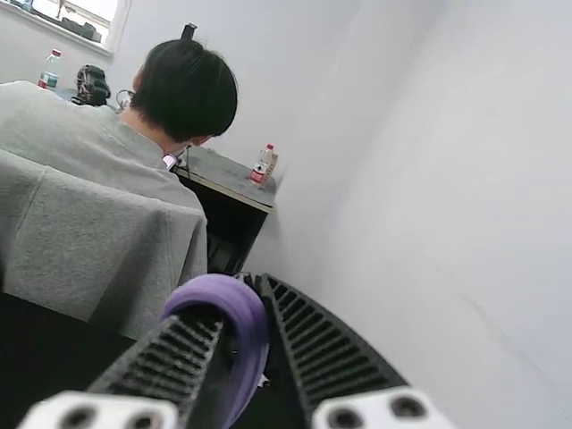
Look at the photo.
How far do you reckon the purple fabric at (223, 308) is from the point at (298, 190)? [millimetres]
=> Around 2004 millimetres.
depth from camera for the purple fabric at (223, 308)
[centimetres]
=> Around 11.1 centimetres.
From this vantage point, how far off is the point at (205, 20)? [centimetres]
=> Around 228.5 centimetres.
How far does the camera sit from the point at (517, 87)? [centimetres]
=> Around 91.8 centimetres.
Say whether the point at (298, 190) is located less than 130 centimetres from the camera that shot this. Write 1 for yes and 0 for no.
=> 0
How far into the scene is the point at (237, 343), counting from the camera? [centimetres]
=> Around 11.2 centimetres.
